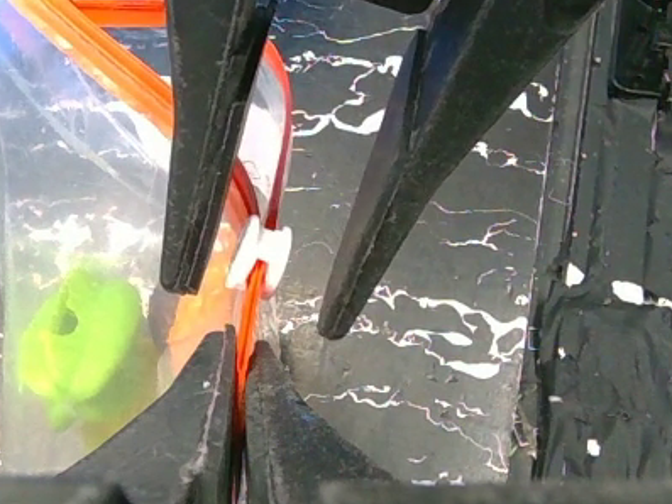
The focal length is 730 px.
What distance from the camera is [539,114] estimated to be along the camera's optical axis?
469 millimetres

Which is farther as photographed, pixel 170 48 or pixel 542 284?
pixel 542 284

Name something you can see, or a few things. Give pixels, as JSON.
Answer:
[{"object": "zip-top bag", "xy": [53, 142]}, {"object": "white slider", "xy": [263, 251]}]

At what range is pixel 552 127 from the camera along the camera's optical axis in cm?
46.5

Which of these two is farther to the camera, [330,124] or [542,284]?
[330,124]

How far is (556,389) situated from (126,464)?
0.344 meters

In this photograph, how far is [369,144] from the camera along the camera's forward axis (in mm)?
461

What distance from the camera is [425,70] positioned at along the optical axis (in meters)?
0.144

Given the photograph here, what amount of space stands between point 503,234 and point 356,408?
0.436 feet

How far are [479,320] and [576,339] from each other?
0.166 feet

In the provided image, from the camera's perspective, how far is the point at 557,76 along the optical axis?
482 mm

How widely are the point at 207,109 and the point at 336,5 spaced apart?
414mm

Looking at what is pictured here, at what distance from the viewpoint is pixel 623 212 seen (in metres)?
0.440

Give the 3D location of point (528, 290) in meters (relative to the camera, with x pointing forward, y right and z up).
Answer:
(0.417, 0.105, -0.021)

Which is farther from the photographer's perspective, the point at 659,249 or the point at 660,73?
the point at 660,73

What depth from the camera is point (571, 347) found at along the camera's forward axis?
40.4cm

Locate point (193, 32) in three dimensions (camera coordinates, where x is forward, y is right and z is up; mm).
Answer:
(119, -24, 36)

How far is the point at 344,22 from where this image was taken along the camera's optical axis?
0.504 m
